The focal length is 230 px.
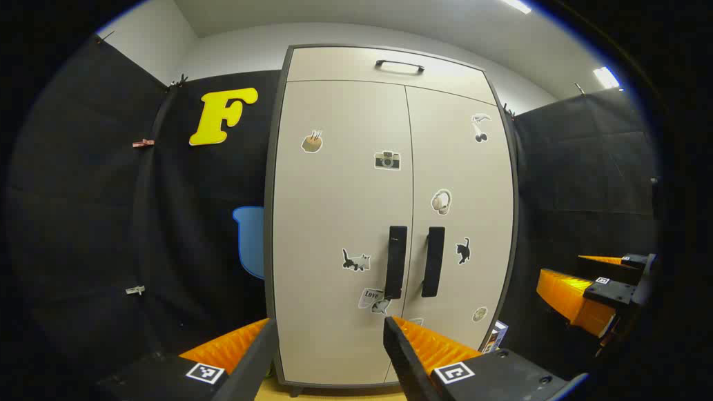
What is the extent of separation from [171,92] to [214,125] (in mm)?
399

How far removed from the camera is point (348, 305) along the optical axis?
0.392m

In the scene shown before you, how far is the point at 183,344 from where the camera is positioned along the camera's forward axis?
599mm

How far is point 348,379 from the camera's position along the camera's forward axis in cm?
38.3

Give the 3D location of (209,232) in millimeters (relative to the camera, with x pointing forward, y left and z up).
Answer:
(716, 560, -131)

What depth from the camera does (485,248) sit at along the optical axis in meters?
0.420

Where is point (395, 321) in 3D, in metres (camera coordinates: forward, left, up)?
(0.135, -0.030, -0.095)

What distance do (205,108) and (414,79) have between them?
2.765 ft

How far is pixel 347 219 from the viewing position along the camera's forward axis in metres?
0.401

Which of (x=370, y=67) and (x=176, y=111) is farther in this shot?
(x=176, y=111)

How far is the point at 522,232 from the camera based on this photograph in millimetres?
838

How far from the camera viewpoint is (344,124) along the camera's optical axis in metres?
0.415

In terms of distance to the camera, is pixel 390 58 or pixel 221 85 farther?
pixel 221 85

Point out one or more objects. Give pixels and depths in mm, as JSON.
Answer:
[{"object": "dark handle", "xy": [408, 64], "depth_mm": 448}, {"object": "tall beige shoe cabinet", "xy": [339, 194], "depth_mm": 403}, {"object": "small box", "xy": [496, 335], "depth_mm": 475}]

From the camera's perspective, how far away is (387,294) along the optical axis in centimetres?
36.3

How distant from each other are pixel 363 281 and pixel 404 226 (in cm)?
14.3

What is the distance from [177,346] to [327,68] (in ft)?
4.578
